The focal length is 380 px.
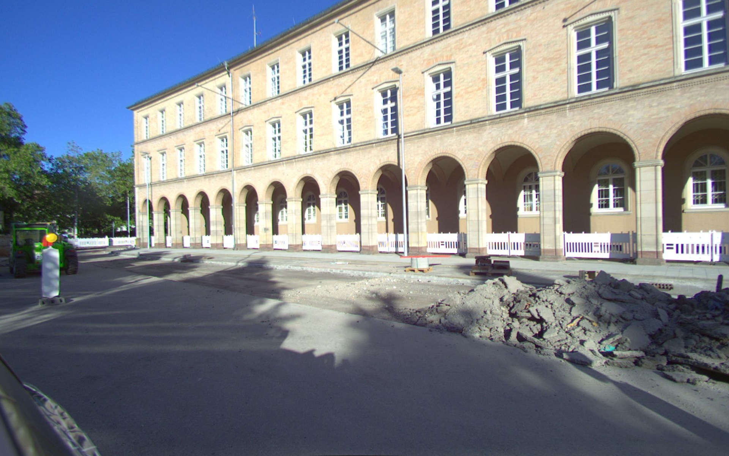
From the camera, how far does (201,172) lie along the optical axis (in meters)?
31.8

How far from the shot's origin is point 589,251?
14559mm

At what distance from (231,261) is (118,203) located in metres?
48.5

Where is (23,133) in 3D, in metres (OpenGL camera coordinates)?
(-38.91, 10.55, -43.98)

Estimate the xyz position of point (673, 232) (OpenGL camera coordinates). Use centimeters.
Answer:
(1071, -19, -1288)

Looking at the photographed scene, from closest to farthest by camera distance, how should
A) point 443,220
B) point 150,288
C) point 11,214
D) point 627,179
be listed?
point 150,288 → point 627,179 → point 443,220 → point 11,214

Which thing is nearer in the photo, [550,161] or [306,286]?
[306,286]

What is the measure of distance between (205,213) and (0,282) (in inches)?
937

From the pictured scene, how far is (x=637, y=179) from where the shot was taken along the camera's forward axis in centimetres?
1534

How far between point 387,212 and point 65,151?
4793 centimetres

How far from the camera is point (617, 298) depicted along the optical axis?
16.4 ft

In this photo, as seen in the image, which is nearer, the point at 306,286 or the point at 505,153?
the point at 306,286

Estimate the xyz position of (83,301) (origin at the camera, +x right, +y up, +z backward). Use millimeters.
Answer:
(-6227, -1641, -8563)

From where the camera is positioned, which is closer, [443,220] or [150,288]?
[150,288]

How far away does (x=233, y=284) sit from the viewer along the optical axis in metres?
12.6

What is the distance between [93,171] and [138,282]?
160 ft

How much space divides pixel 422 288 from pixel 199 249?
26045 mm

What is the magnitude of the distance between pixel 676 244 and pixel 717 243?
7.88ft

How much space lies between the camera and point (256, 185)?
87.0ft

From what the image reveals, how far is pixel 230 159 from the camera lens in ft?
93.4

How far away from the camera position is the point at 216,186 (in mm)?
29603

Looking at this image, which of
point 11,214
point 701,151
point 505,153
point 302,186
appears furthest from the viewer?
point 11,214

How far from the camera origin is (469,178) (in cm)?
2021
